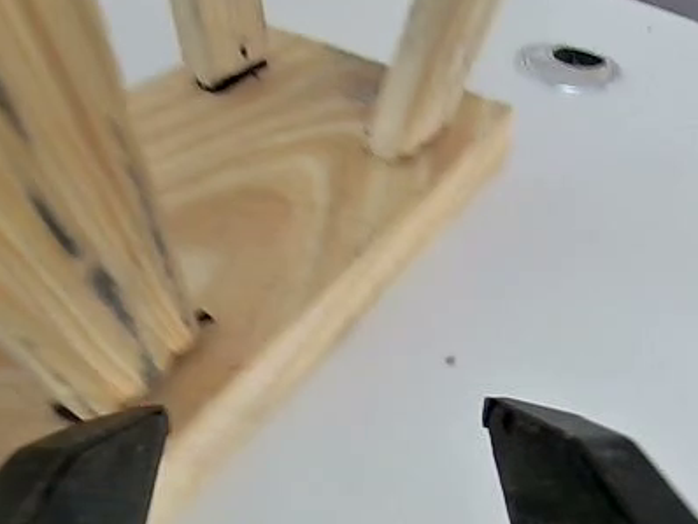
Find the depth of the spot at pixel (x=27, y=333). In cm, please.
10.4 cm
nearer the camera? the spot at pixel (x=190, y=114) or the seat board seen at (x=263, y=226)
the seat board seen at (x=263, y=226)
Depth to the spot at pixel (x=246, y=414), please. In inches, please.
5.7 in
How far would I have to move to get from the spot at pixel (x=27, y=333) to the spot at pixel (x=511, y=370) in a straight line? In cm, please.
13.2 cm
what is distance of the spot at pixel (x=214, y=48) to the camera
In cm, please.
24.5 cm
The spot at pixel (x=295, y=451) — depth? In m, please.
0.145 m
